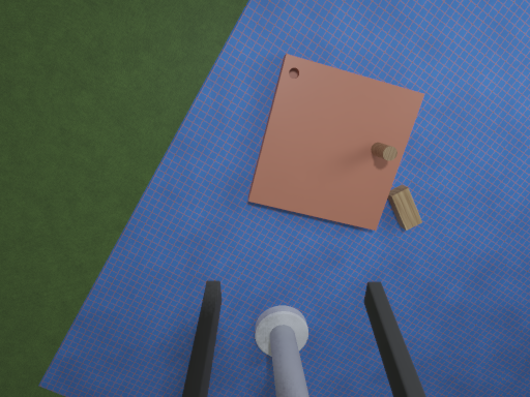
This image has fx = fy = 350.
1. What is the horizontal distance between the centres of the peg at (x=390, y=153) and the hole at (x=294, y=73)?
16.0 centimetres.
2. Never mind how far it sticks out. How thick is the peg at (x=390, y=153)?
2.0 centimetres.
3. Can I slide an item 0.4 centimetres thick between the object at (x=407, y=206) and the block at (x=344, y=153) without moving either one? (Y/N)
Y.
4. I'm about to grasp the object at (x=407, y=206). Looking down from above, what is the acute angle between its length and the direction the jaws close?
62°.
